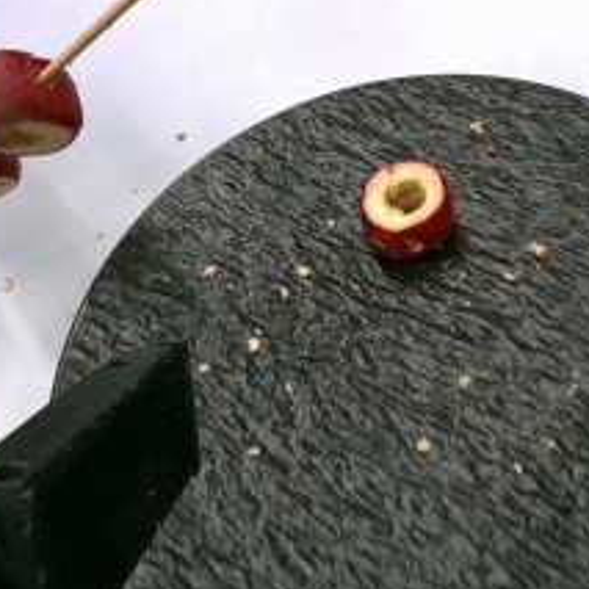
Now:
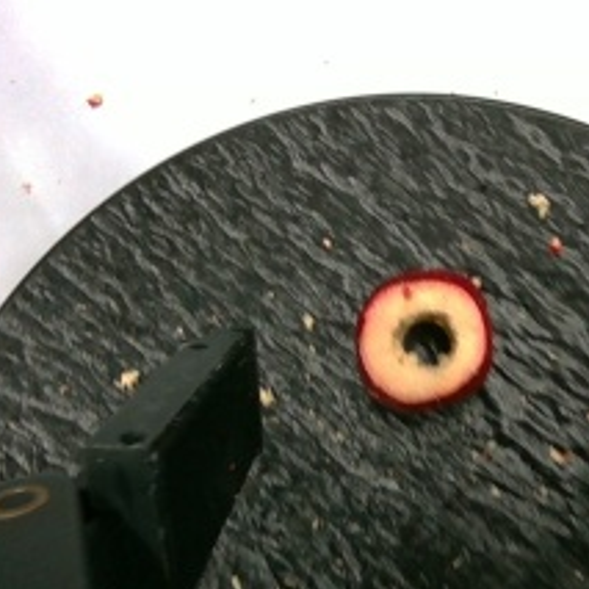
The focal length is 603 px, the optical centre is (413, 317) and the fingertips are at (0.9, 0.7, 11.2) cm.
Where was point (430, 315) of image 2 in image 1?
[407, 181]
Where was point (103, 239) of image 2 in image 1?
[188, 187]
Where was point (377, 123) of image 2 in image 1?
[367, 99]
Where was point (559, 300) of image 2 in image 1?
[498, 181]
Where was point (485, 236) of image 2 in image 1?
[443, 155]
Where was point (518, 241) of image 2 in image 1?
[465, 154]
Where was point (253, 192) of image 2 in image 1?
[285, 149]
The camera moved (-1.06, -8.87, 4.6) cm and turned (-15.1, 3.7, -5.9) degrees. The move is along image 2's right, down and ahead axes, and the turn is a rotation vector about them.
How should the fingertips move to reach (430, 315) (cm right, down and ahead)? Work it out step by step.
Match in image 1: (407, 181)
Lens distortion: small
Without the rotation = (407, 181) rotated by (15.1, -3.7, 5.9) degrees = (389, -3)
Disparity in y = -3 - 315 = -318 px
Pixels from centre = -3 - 317 = -320 px
Depth = (focal length · move down - pixels from centre · move ahead) / disparity = (603 · (-8.87) - (-320) · 4.6) / (-318) = (-5348.61 - (-1472)) / (-318) = -3876.61 / (-318) = 12.2 cm
Right of the camera = (x - centre x) · depth / focal length = (430 - 413) · 12.2 / 603 = 0.3 cm
Down from the camera = (y - centre y) · depth / focal length = (315 - 317) · 12.2 / 603 = 0.0 cm
Offset = (right, down, depth) - fingertips = (0.3, 0.0, 12.2) - (0.9, 0.7, 11.2) = (-0.6, -0.7, 1.0) cm
Would the fingertips close on that exact spot? maybe
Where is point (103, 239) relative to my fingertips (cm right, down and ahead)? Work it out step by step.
Match in image 1: (188, 187)
Lens distortion: small
Without the rotation = (188, 187) rotated by (15.1, -3.7, 5.9) degrees = (141, -29)
Disparity in y = -29 - 239 = -268 px
Pixels from centre = -29 - 317 = -346 px
Depth = (focal length · move down - pixels from centre · move ahead) / disparity = (603 · (-8.87) - (-346) · 4.6) / (-268) = (-5348.61 - (-1591.6)) / (-268) = -3757.01 / (-268) = 14.0 cm
Right of the camera = (x - centre x) · depth / focal length = (103 - 413) · 14.0 / 603 = -7.2 cm
Down from the camera = (y - centre y) · depth / focal length = (239 - 317) · 14.0 / 603 = -1.8 cm
Offset = (right, down, depth) - fingertips = (-7.2, -1.8, 14.0) - (0.9, 0.7, 11.2) = (-8.1, -2.5, 2.8) cm
Would the fingertips close on that exact spot? no
